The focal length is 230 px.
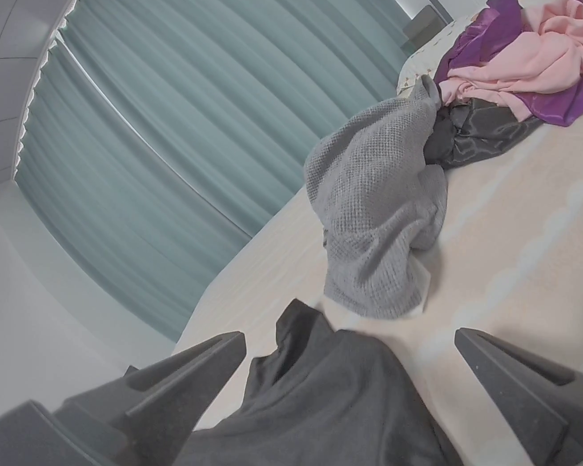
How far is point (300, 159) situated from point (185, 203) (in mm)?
859

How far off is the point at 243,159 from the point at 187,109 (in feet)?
1.579

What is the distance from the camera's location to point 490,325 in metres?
0.095

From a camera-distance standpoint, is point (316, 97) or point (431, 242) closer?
point (431, 242)

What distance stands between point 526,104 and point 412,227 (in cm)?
18.9

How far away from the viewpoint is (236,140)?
1.361m

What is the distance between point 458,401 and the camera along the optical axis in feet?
0.277

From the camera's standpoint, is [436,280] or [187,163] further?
[187,163]

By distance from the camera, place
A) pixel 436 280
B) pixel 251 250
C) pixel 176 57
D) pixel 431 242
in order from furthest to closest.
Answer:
pixel 176 57 > pixel 251 250 > pixel 431 242 > pixel 436 280

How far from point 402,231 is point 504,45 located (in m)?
0.230

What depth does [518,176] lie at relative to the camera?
0.426ft

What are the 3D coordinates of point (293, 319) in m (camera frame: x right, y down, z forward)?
(0.000, 0.088, 0.230)

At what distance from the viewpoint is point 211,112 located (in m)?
1.297

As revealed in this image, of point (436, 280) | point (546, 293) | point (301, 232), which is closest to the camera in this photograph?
point (546, 293)

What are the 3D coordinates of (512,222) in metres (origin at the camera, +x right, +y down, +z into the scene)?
(0.156, -0.006, 0.117)

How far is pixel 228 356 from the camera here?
87 mm

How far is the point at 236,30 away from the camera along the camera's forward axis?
1067 mm

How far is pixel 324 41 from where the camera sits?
105.0 cm

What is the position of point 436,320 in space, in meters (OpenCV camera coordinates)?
(0.095, 0.061, 0.129)

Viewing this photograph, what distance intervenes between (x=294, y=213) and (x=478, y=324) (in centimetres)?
69.3

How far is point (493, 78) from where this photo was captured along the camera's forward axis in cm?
14.7

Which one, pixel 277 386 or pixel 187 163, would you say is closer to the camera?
pixel 277 386

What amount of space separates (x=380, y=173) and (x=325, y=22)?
4.611 ft
